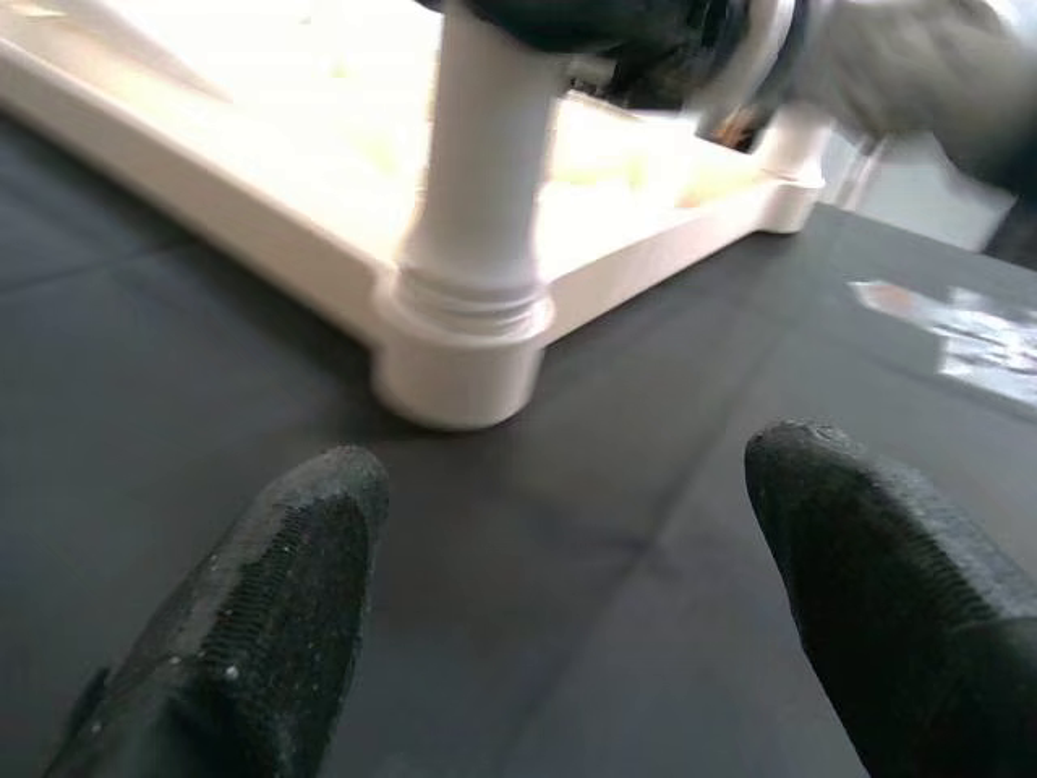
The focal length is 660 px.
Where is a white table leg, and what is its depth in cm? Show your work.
Pixel: (462, 307)
Endpoints: (434, 426), (526, 48)
Span in pixels = √((526 - 434)² + (426 - 48)²) = 389 px
True span ≈ 11.4 cm
Distance from the camera = focal length × true span / span in pixels = 660 × 11.4 / 389 = 19.3 cm
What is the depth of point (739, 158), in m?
0.46
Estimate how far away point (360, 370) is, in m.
0.24
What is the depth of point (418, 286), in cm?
19.6
